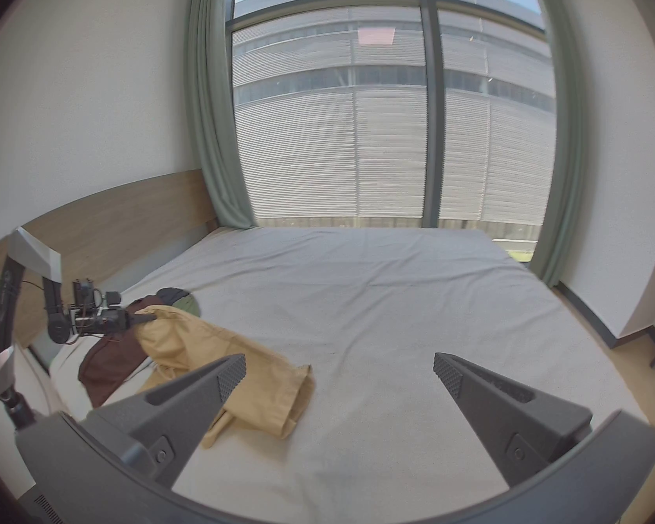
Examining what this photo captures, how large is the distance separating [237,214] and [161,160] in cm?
64.4

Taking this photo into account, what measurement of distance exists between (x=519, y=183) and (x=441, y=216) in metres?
0.65

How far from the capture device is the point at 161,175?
97.6cm

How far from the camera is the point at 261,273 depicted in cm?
85.7

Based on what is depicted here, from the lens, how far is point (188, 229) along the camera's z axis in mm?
1227

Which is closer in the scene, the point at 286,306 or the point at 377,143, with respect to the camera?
the point at 286,306

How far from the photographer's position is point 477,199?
1.11 m

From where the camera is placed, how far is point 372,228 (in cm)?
127.3

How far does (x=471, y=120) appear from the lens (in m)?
0.91

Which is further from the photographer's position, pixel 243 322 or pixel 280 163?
pixel 280 163

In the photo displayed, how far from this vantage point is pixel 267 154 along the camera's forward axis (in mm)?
1307

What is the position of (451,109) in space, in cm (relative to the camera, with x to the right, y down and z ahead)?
(75.0, -92.8, 91.1)

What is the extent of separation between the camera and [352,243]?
1.08 metres

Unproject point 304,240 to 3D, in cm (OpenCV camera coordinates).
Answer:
(-13.6, -12.2, 116.3)

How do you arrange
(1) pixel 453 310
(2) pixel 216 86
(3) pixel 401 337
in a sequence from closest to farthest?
1. (3) pixel 401 337
2. (1) pixel 453 310
3. (2) pixel 216 86

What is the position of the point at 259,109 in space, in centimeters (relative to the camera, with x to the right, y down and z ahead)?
(-48.6, -105.5, 116.3)

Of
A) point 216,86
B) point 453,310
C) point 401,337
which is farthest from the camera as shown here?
point 216,86

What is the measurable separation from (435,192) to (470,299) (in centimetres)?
81.6

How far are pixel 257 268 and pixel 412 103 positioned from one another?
1.37 meters

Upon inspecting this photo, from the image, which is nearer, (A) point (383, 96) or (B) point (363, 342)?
(B) point (363, 342)

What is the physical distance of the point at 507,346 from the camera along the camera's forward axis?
0.40 meters

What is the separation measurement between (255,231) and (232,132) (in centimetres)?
70.2

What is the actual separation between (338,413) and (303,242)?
2.970 feet
